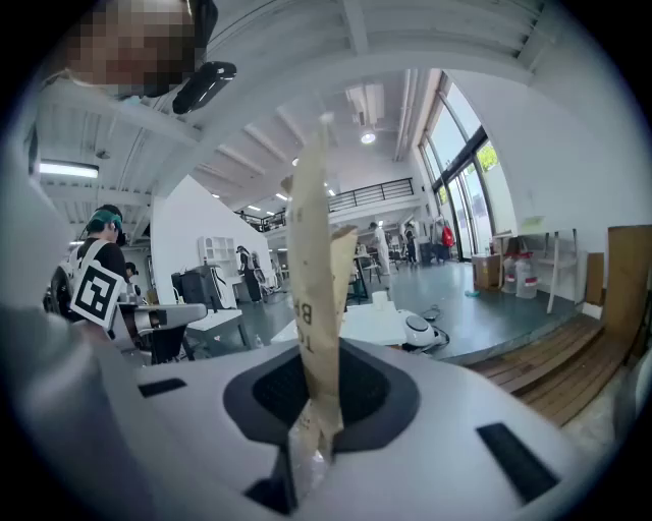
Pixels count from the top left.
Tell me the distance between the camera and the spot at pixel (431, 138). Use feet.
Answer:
10.2 feet.
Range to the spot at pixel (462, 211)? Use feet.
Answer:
9.5 feet.
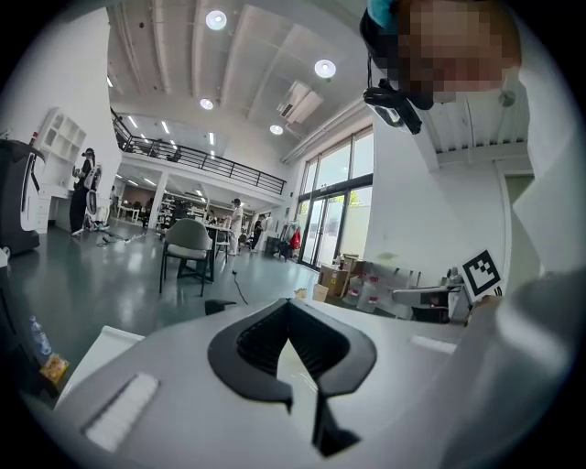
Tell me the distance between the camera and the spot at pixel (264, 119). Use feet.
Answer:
17.9 feet.
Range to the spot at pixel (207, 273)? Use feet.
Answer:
5.9 feet.
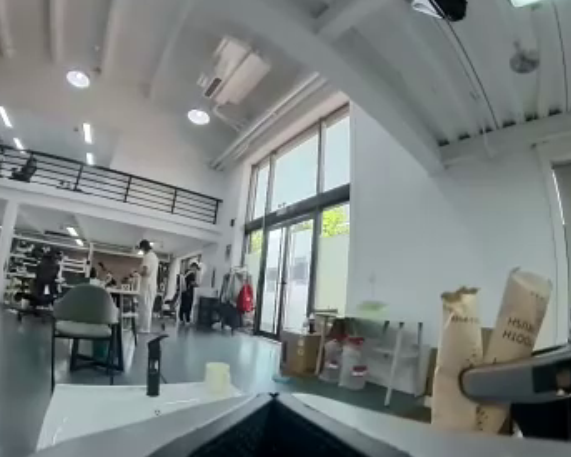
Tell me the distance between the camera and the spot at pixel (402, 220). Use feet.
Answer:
9.7 feet.
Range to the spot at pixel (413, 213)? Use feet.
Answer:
9.4 feet.
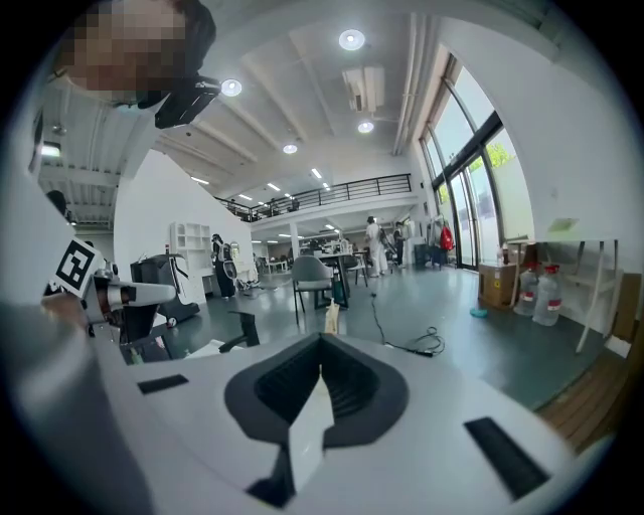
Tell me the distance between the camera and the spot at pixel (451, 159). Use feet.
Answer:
9.8 feet.
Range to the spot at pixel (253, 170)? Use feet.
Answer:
23.4 feet.
